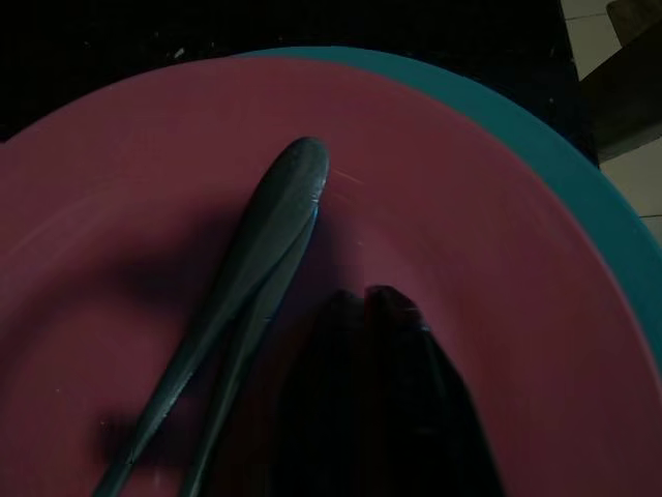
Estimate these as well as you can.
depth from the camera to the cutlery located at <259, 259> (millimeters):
105
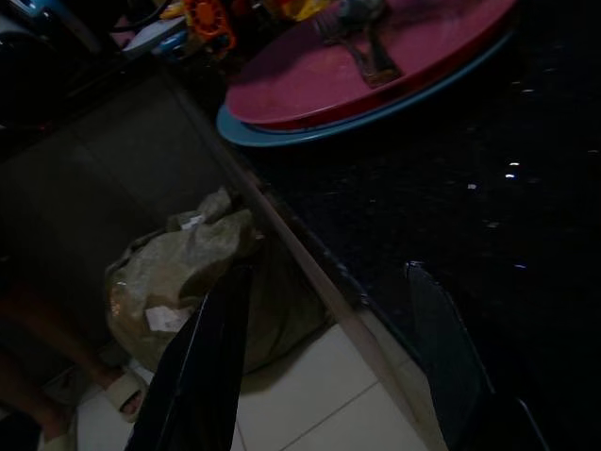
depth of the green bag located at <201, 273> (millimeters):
864
